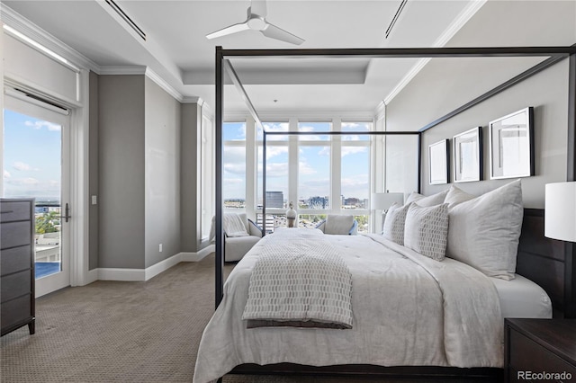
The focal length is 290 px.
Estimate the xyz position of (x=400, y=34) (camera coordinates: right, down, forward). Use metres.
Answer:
(1.20, -1.67, 3.12)

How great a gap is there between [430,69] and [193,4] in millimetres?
2712

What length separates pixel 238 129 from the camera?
6.36 m

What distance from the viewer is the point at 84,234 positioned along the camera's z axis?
3756 mm

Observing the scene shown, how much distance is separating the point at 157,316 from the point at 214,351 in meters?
1.47

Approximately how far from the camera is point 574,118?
64.6 inches

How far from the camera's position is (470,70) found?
2645 millimetres

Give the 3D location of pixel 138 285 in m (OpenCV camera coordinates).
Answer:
(-1.93, 1.21, 3.79)

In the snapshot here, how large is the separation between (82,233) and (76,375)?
232 centimetres

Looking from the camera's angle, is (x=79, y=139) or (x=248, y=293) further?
(x=79, y=139)

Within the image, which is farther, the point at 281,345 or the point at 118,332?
the point at 118,332

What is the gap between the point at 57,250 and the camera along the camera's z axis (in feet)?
11.6

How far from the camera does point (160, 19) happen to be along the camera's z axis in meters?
3.22

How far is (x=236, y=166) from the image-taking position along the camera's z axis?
6270mm

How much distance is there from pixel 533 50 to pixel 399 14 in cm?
150

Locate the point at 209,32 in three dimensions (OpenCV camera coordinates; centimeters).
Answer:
(-95, -191, 354)

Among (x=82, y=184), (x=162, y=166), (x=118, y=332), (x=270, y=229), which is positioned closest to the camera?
(x=118, y=332)

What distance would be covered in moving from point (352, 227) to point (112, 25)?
4.23 meters

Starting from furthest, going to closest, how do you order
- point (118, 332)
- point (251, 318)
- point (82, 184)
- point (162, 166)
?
point (162, 166)
point (82, 184)
point (118, 332)
point (251, 318)

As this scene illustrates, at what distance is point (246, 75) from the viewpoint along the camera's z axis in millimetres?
4578

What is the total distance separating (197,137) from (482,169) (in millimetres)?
4454

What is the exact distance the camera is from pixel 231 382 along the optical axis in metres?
1.82

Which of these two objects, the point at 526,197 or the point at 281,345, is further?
the point at 526,197
